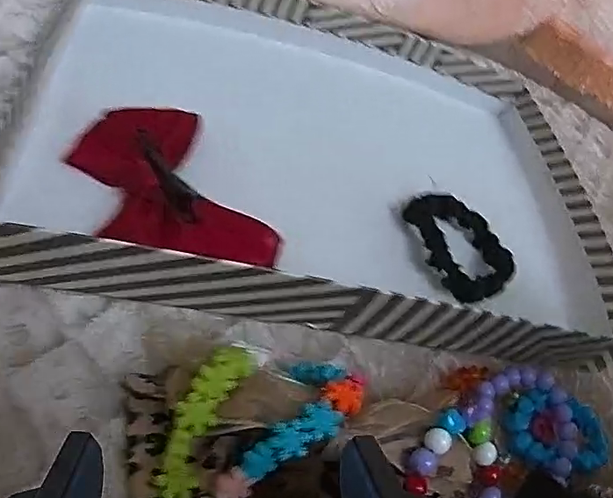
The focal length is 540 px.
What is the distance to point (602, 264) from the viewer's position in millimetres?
301

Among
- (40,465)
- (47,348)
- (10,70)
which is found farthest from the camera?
(10,70)

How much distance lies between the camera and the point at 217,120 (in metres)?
0.280

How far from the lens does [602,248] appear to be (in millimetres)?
305

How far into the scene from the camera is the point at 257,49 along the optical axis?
339 mm

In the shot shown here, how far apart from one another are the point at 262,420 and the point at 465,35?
44.2cm

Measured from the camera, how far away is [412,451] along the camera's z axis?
179 millimetres

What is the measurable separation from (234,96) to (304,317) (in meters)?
0.147

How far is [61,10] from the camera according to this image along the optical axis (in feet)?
0.823

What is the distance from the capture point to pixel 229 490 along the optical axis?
6.13 inches

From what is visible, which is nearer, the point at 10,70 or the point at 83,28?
the point at 10,70

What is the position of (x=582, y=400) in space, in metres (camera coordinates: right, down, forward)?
(0.157, 0.077, 0.267)

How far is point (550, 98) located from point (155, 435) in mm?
527

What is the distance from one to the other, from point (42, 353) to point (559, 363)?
250 mm

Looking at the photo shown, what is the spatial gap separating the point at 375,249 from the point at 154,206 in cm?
11.0

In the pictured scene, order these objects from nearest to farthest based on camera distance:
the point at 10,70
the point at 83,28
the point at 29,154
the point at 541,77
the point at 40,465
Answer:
the point at 40,465, the point at 29,154, the point at 10,70, the point at 83,28, the point at 541,77

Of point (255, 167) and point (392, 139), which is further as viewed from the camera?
point (392, 139)

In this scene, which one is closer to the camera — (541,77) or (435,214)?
(435,214)

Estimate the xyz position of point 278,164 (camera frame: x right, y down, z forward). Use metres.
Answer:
(-0.013, -0.043, 0.275)

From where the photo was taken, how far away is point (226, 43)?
331 millimetres

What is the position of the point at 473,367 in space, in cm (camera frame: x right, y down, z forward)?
(7.9, 5.3, 24.0)

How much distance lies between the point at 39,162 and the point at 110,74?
0.261 ft

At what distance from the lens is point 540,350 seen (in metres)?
0.249
